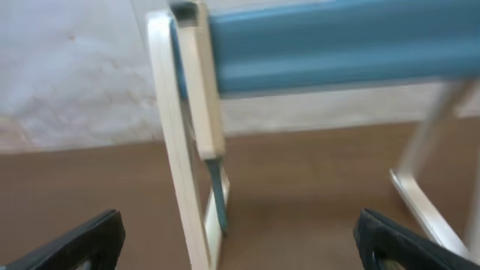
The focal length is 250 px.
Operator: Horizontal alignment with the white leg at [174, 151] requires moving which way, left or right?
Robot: Left
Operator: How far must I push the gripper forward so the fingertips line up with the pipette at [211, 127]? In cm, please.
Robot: 11 cm
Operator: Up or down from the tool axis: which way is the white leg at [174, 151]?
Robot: Down
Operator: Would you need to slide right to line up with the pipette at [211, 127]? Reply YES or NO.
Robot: NO
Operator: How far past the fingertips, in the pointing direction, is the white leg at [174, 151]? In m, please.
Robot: 0.13 m
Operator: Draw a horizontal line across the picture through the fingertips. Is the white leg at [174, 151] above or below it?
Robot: Above
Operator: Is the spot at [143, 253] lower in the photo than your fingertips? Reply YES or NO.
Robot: YES
